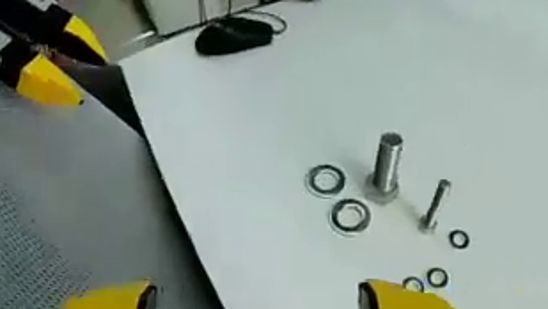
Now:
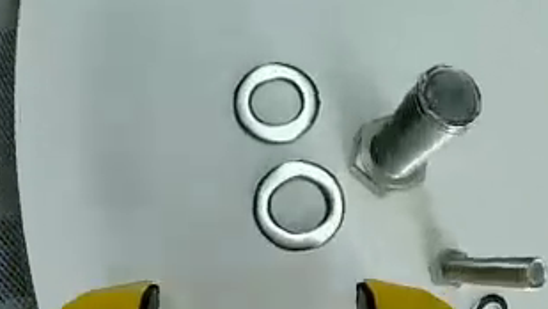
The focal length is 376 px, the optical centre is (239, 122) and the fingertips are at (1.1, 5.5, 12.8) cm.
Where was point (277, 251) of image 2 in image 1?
[346, 235]
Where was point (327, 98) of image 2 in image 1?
[347, 172]
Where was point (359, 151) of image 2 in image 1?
[368, 186]
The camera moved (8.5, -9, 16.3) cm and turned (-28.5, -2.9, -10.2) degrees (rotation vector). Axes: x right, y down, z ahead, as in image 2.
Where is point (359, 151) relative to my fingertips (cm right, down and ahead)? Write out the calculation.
In image 1: (368, 186)
Lens distortion: small
Without the rotation = (368, 186) rotated by (28.5, 2.9, 10.2) degrees = (397, 20)
Shift in y = 20 − 151 = -131 px
Pixels from centre = 20 − 122 = -102 px
Depth = (focal length × move down − pixels from centre × move ahead) / shift = (376 × (-9) − (-102) × 16.3) / (-131) = (-3384 − (-1662.6)) / (-131) = -1721.4 / (-131) = 13.1 cm
Right of the camera = (x − centre x) × depth / focal length = (359 − 239) × 13.1 / 376 = 4.2 cm
Down from the camera = (y − centre y) × depth / focal length = (151 − 122) × 13.1 / 376 = 1.0 cm
Offset = (right, down, depth) − fingertips = (4.2, 1.0, 13.1) − (1.1, 5.5, 12.8) = (3.1, -4.5, 0.3) cm
Between the fingers? no
